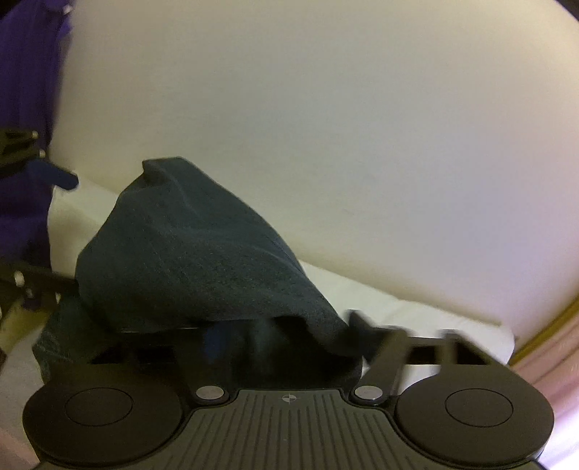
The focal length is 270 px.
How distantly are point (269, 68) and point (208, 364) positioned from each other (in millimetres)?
399

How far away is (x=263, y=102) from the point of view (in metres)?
0.37

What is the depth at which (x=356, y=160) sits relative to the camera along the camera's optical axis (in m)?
0.42

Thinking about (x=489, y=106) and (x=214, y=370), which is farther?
(x=489, y=106)

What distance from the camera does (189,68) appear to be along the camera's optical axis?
0.34 m

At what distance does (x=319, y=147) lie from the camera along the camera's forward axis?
411 millimetres

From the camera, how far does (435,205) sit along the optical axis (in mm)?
447

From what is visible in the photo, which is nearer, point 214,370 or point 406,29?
point 214,370

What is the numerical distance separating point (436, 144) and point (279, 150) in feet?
0.89

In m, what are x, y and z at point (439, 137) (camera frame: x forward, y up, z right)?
(0.372, 0.182, 0.270)

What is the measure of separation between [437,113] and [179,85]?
420 millimetres

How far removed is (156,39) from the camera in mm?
297

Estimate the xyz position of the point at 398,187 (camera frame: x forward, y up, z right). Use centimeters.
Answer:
(43.6, 10.1, 20.8)

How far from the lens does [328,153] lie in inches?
16.37

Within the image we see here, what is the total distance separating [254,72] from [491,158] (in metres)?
0.45

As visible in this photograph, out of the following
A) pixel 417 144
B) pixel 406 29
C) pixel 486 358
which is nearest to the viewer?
pixel 486 358

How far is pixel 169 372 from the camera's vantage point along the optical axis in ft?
0.20

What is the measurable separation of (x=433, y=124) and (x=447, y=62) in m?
0.11

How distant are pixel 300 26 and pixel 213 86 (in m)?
0.16

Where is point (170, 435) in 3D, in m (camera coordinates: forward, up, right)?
(0.040, -0.038, -0.022)

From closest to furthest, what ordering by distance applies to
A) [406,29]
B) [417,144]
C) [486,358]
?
[486,358], [406,29], [417,144]

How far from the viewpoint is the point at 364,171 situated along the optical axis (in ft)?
1.40
